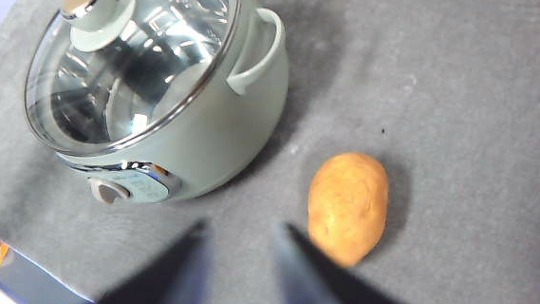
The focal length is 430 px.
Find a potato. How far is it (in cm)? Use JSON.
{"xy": [347, 207], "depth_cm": 31.8}
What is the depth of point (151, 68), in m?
0.500
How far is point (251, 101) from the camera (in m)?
0.374
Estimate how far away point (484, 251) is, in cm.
32.0
